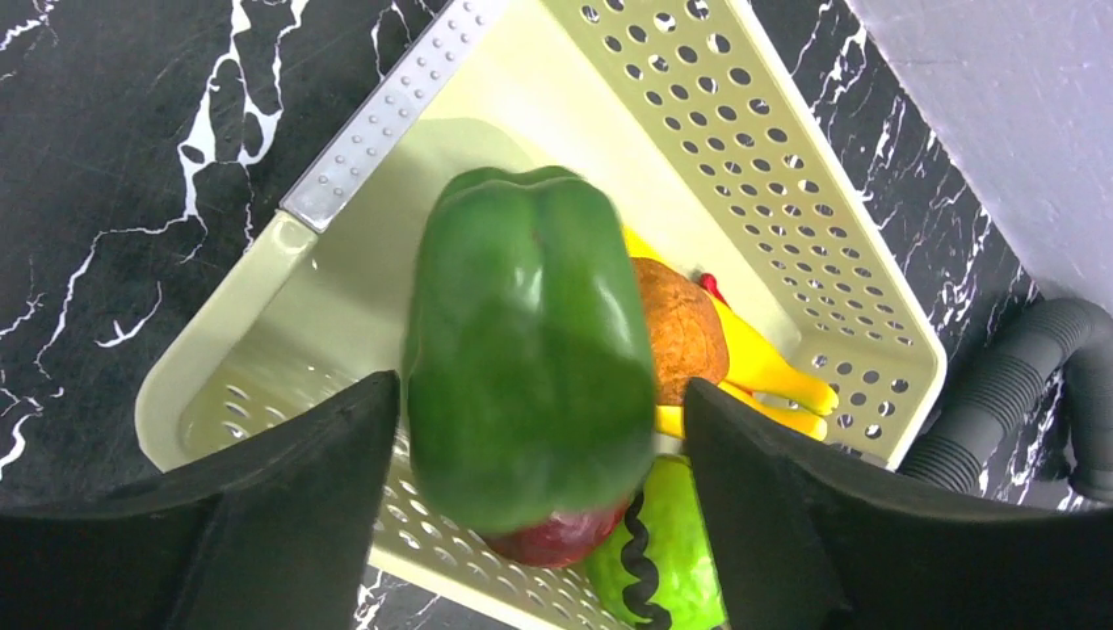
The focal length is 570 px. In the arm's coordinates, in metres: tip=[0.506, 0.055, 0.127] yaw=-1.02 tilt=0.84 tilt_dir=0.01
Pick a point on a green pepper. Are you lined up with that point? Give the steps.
Green pepper: pixel (526, 357)
Spot straight below the gripper: (537, 388)
Offset right in the image ~ -0.011 m
Offset up in the image ~ 0.013 m
Image right, in the arm's axes = (cos(yaw), sin(yaw)) = (cos(-1.02), sin(-1.02)) = (0.523, -0.852)
Image up, in the arm's axes = (-sin(yaw), cos(yaw)) = (0.852, 0.523)
Move = offset right * image right + offset up * image up = -0.011 * (0.523, -0.852) + 0.013 * (0.852, 0.523) = (0.005, 0.016) m
Target = tip + move = (0.506, 0.055) + (0.005, 0.016) = (0.511, 0.071) m
Distance to move = sqrt(0.005**2 + 0.016**2) = 0.017 m
Lined up (within 0.02 m)? 0.017 < 0.02, so yes
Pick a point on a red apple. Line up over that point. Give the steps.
Red apple: pixel (550, 545)
Spot straight below the gripper: (537, 388)
Offset right in the image ~ 0.026 m
Offset up in the image ~ -0.075 m
Image right, in the arm's axes = (cos(yaw), sin(yaw)) = (cos(-1.02), sin(-1.02)) = (0.523, -0.852)
Image up, in the arm's axes = (-sin(yaw), cos(yaw)) = (0.852, 0.523)
Move = offset right * image right + offset up * image up = 0.026 * (0.523, -0.852) + (-0.075) * (0.852, 0.523) = (-0.050, -0.061) m
Target = tip + move = (0.506, 0.055) + (-0.050, -0.061) = (0.456, -0.006) m
Distance to move = sqrt((-0.050)**2 + (-0.061)**2) = 0.079 m
Already lined up (within 0.02 m)? 0.079 >= 0.02, so no
